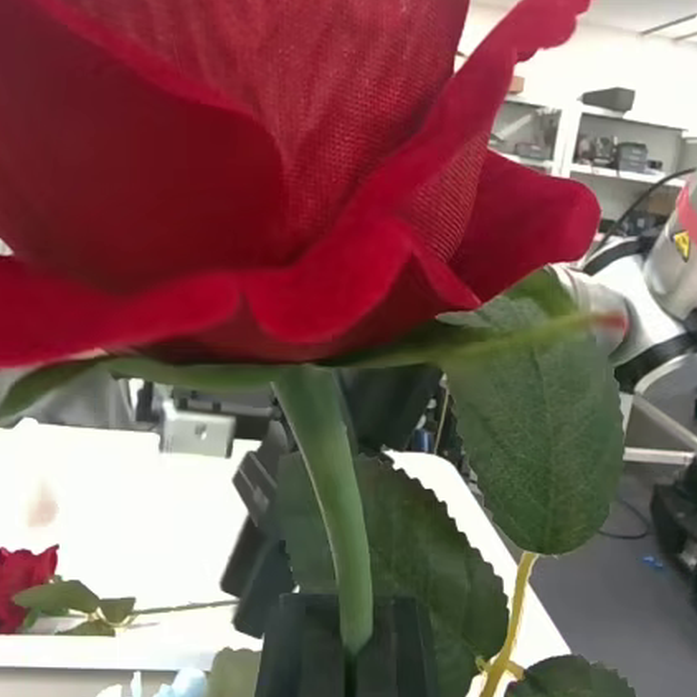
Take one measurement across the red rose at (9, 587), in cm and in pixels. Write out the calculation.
Real size ≈ 6.6 cm
Endpoints: (9, 552), (9, 633)
Size in the image = 633 - 552 = 81 px
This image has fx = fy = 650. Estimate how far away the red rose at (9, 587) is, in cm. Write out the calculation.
Depth = focal length * real size / size in the image = 650 * 6.6 / 81 = 53.0 cm
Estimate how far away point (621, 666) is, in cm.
175.8
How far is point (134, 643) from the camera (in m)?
0.553
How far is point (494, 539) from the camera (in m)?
0.864
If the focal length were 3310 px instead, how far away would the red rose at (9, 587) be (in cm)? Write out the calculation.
Depth = focal length * real size / size in the image = 3310 * 6.6 / 81 = 269.7 cm
